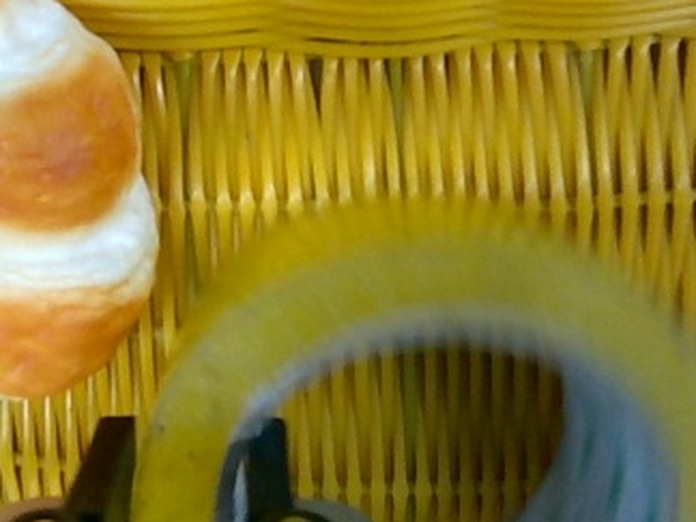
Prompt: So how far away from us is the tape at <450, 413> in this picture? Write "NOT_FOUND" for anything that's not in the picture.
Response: 8.1 inches

